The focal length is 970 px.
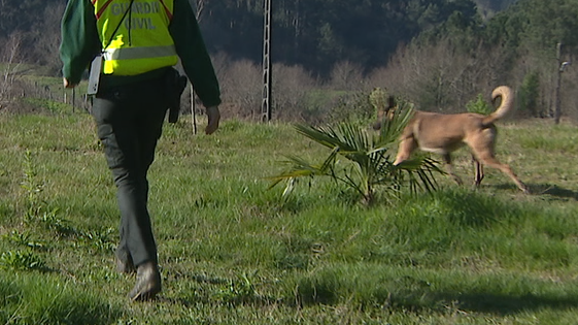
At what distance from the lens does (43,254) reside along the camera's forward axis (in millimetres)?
6173

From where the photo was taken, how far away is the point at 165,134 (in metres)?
13.4

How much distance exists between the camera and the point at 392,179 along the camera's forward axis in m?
7.96

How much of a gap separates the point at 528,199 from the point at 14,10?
53.4 metres

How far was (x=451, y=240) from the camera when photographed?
24.3 feet

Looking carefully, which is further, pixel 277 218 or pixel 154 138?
pixel 277 218

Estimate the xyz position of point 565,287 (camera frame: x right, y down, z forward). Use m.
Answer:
(1.72, 0.78, 6.27)

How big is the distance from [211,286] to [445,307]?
1.35 metres

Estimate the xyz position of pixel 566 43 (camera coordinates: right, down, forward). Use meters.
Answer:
(18.63, -8.04, 66.71)

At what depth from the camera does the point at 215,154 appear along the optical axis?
12.3m

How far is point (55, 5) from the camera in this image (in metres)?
58.4

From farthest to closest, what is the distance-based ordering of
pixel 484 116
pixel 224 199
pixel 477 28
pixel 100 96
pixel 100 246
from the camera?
pixel 477 28
pixel 484 116
pixel 224 199
pixel 100 246
pixel 100 96

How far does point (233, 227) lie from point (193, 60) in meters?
2.18

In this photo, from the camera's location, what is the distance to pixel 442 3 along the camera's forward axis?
7961cm

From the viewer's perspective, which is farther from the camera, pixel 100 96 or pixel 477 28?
pixel 477 28

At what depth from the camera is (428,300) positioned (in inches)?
223

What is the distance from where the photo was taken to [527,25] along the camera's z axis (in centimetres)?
6816

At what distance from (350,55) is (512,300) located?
64.8 m

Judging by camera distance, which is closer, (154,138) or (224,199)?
(154,138)

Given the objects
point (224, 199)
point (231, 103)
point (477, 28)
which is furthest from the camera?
point (477, 28)

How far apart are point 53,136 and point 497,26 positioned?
6119cm

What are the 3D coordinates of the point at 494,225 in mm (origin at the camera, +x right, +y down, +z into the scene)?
(1598, 488, 7772)

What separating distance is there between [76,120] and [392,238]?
8.55 meters
